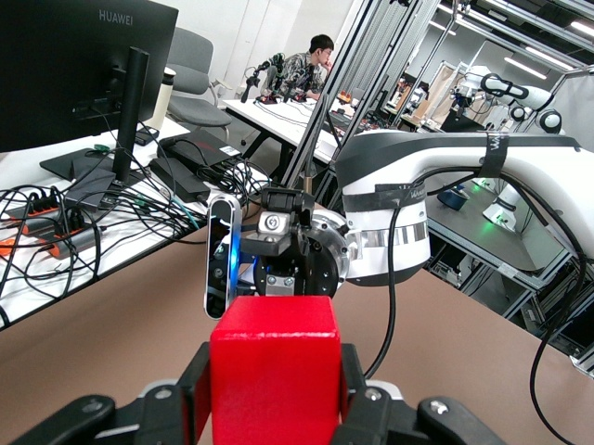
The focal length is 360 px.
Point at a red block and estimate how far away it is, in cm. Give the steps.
Pixel: (275, 345)
Endpoints: (211, 370), (340, 370)
Size in the image = 340 - 211 = 129 px
Physical size ≈ 4.8 cm
Depth = focal length × physical size / size in the image = 360 × 4.8 / 129 = 13.4 cm
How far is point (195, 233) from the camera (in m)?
0.91
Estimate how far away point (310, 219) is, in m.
0.36
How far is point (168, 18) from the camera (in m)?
0.94
